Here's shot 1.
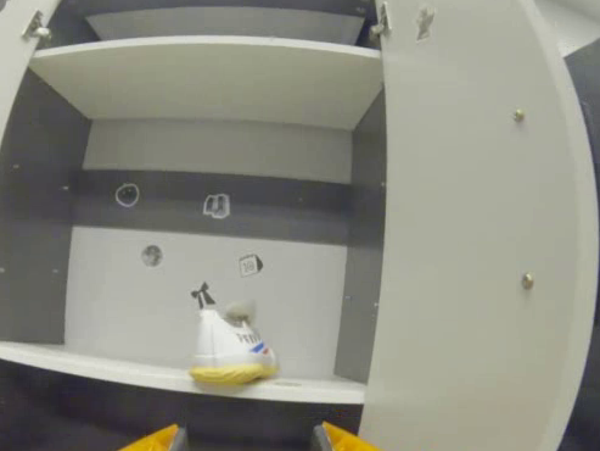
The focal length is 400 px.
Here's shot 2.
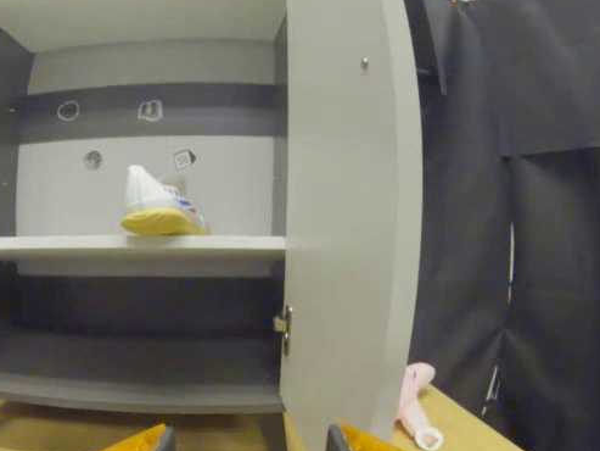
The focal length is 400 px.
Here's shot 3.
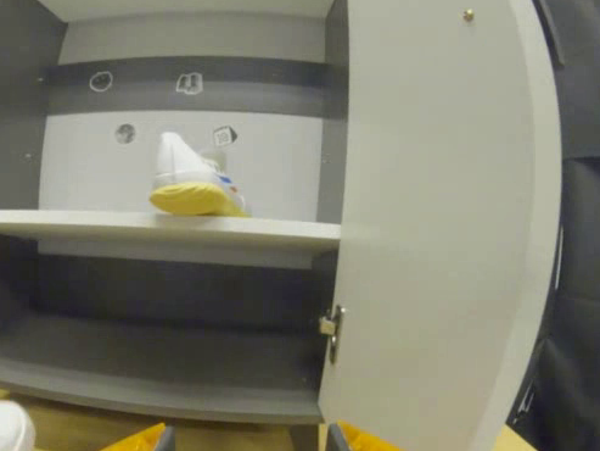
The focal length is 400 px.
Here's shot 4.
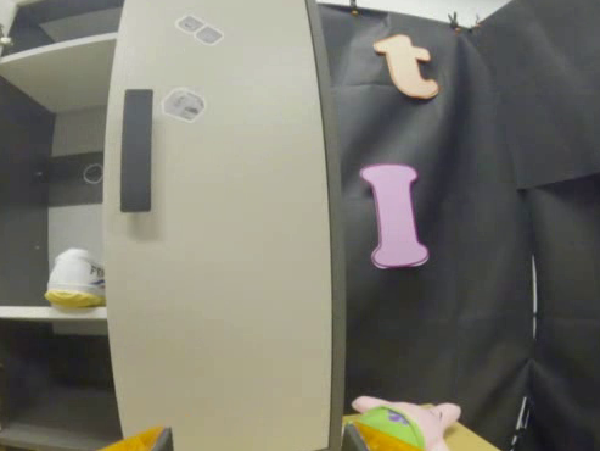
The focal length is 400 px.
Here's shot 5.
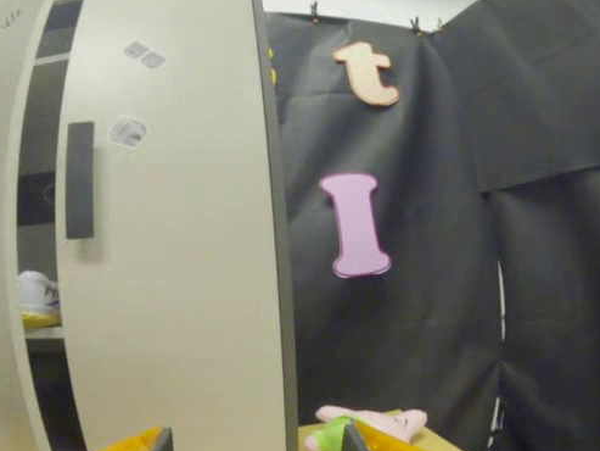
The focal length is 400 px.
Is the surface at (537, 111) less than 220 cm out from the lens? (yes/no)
yes

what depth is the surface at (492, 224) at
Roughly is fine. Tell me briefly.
The surface at (492, 224) is at a depth of 107 cm.

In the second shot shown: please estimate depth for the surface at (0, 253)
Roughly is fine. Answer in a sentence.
The distance from the camera to the surface at (0, 253) is 41 cm.

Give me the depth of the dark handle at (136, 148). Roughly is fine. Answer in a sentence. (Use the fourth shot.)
From the lens, the dark handle at (136, 148) is about 35 cm away.

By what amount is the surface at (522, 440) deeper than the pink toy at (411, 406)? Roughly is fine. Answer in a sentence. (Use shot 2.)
From the camera, the surface at (522, 440) is more distant than the pink toy at (411, 406) by 34 cm.

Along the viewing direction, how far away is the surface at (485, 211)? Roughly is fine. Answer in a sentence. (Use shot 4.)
The picture puts the surface at (485, 211) at a depth of 103 cm.

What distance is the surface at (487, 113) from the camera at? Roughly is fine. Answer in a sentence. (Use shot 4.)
Looking through the camera, the surface at (487, 113) is about 110 cm away.

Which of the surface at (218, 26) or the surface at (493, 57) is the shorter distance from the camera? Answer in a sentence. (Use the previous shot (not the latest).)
Of the surface at (218, 26) and the surface at (493, 57), nearest the camera position is the surface at (218, 26).

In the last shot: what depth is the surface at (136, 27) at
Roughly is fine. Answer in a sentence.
The surface at (136, 27) lies at roughly 43 cm from the camera.

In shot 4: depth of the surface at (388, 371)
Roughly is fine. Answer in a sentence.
From where the picture was taken, the surface at (388, 371) is about 93 cm away.

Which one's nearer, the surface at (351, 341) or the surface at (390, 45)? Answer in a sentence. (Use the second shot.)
Depth-wise, of the surface at (351, 341) and the surface at (390, 45), the nearer is the surface at (390, 45).

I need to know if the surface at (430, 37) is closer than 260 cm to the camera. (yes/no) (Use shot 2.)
yes

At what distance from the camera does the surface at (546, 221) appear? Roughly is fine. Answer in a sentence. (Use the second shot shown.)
The camera is separated from the surface at (546, 221) by 92 cm.

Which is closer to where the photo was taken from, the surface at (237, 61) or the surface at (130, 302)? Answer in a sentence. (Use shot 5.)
Comparing the surface at (237, 61) and the surface at (130, 302), the smaller distance from the camera belongs to the surface at (130, 302).

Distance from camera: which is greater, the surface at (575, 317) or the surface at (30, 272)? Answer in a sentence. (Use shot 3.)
Comparing how far the surface at (575, 317) and the surface at (30, 272) are from the camera, the farther is the surface at (575, 317).

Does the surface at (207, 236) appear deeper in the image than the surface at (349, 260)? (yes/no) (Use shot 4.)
no

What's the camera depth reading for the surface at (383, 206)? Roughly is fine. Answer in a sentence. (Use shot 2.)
In camera coordinates, the surface at (383, 206) has a depth of 20 cm.

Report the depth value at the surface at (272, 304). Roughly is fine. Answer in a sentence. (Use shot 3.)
From the lens, the surface at (272, 304) is about 63 cm away.

